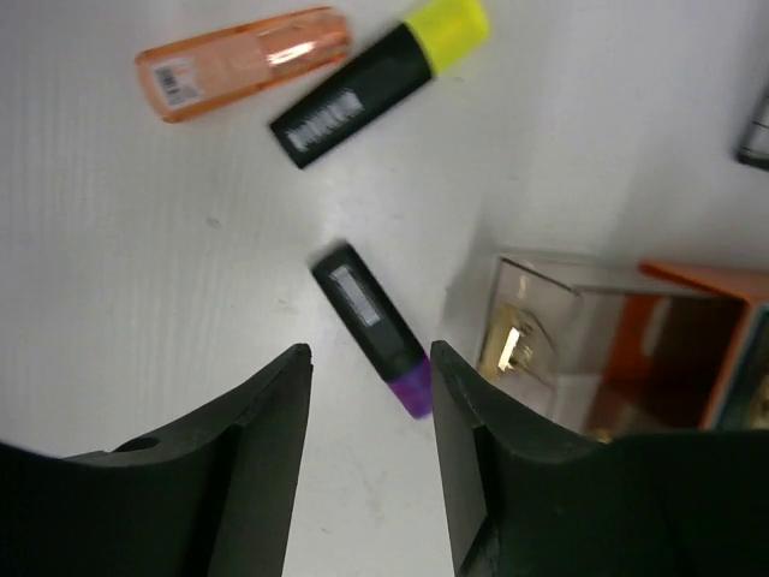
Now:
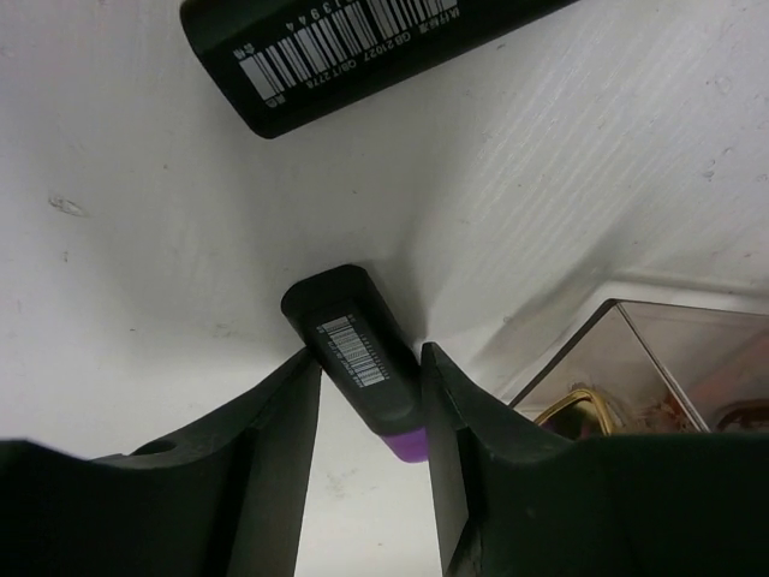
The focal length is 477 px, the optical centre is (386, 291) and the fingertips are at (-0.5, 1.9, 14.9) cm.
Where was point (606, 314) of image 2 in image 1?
[505, 267]
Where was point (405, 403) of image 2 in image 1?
[398, 343]
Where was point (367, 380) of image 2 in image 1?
[367, 318]
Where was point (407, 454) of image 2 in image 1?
[410, 405]
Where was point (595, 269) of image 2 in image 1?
[485, 245]
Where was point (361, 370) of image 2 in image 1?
[362, 311]
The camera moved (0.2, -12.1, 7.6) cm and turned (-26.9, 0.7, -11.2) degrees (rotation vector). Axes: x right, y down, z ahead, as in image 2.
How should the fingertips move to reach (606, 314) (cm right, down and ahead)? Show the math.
Same point in image 1: (505, 267)
Lens distortion: small
Without the rotation = (505, 267) rotated by (26.9, -0.7, 11.2) degrees = (541, 49)
Disparity in y = 49 - 314 = -265 px
Pixels from centre = 49 - 291 = -242 px
Depth = (focal length · move down - pixels from centre · move ahead) / disparity = (477 · (-12.1) - (-242) · 7.6) / (-265) = (-5771.7 - (-1839.2)) / (-265) = -3932.5 / (-265) = 14.8 cm
Right of the camera = (x - centre x) · depth / focal length = (606 - 386) · 14.8 / 477 = 6.8 cm
Down from the camera = (y - centre y) · depth / focal length = (314 - 291) · 14.8 / 477 = 0.7 cm
Offset = (right, down, depth) - fingertips = (6.8, 0.7, 14.8) - (-0.5, 1.9, 14.9) = (7.3, -1.2, -0.1) cm
Between the fingers? no
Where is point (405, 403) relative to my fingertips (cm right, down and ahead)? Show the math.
Same point in image 1: (398, 343)
Lens distortion: small
Without the rotation = (398, 343) rotated by (26.9, -0.7, 11.2) degrees = (405, 113)
Disparity in y = 113 - 403 = -290 px
Pixels from centre = 113 - 291 = -178 px
Depth = (focal length · move down - pixels from centre · move ahead) / disparity = (477 · (-12.1) - (-178) · 7.6) / (-290) = (-5771.7 - (-1352.8)) / (-290) = -4418.9 / (-290) = 15.2 cm
Right of the camera = (x - centre x) · depth / focal length = (405 - 386) · 15.2 / 477 = 0.6 cm
Down from the camera = (y - centre y) · depth / focal length = (403 - 291) · 15.2 / 477 = 3.6 cm
Offset = (right, down, depth) - fingertips = (0.6, 3.6, 15.2) - (-0.5, 1.9, 14.9) = (1.1, 1.7, 0.3) cm
Between the fingers? maybe
